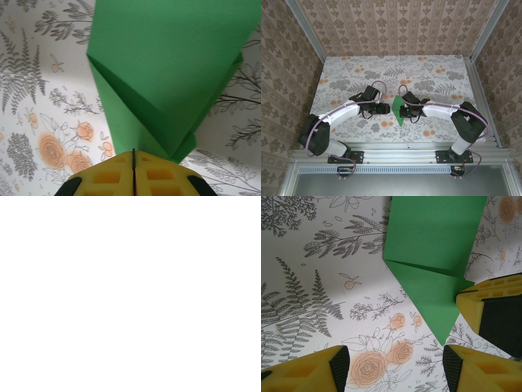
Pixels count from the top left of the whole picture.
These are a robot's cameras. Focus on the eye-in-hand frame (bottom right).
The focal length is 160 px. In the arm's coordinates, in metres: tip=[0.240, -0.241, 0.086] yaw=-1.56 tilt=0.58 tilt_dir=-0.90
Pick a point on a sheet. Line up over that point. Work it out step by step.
Sheet: at (432, 241)
Going straight down, the gripper lands at: (361, 322)
Offset right in the image ≈ 0.074 m
Offset up in the image ≈ 0.081 m
Image right, in the arm's axes = (cos(yaw), sin(yaw)) = (cos(-1.56), sin(-1.56)) = (0.011, -1.000)
Image up, in the arm's axes = (-sin(yaw), cos(yaw)) = (1.000, 0.011)
Move = offset right × image right + offset up × image up = 0.074 × (0.011, -1.000) + 0.081 × (1.000, 0.011) = (0.082, -0.073) m
New position = tip + move = (0.240, -0.241) + (0.082, -0.073) = (0.322, -0.314) m
Distance to move = √(0.082² + (-0.073)²) = 0.110 m
Lined up to begin with (within 0.02 m)? 0.110 ≥ 0.02, so no
